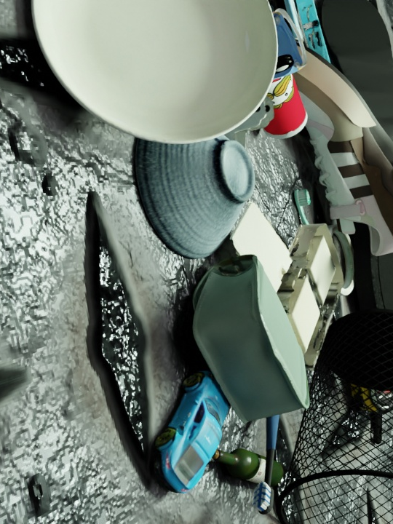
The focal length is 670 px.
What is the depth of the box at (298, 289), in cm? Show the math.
Opposite edges: (251, 202), (313, 366)
Physical size ≈ 18.2 cm
Size in pixels = sqrt((313 - 251)^2 + (366 - 202)^2) = 175 px
Depth = focal length * physical size / size in pixels = 670 * 18.2 / 175 = 69.7 cm
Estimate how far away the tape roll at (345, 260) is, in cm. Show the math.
Opposite edges: (337, 226), (347, 296)
Physical size ≈ 9.2 cm
Size in pixels = sqrt((347 - 337)^2 + (296 - 226)^2) = 71 px
Depth = focal length * physical size / size in pixels = 670 * 9.2 / 71 = 86.8 cm
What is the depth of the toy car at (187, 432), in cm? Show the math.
Opposite edges: (216, 383), (167, 484)
Physical size ≈ 9.0 cm
Size in pixels = sqrt((216 - 167)^2 + (484 - 383)^2) = 112 px
Depth = focal length * physical size / size in pixels = 670 * 9.0 / 112 = 53.8 cm
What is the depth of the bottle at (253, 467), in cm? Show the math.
Opposite edges: (214, 454), (282, 477)
Physical size ≈ 6.5 cm
Size in pixels = sqrt((282 - 214)^2 + (477 - 454)^2) = 72 px
Depth = focal length * physical size / size in pixels = 670 * 6.5 / 72 = 60.5 cm
